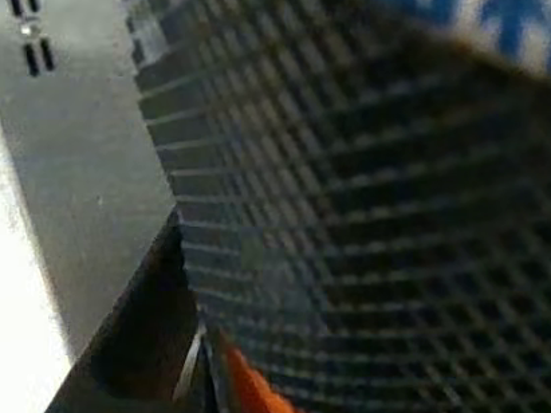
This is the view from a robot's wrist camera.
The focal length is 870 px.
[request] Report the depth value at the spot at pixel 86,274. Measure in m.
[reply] 0.522
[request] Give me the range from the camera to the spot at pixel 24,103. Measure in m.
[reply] 0.465
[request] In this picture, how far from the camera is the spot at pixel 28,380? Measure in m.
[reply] 0.555
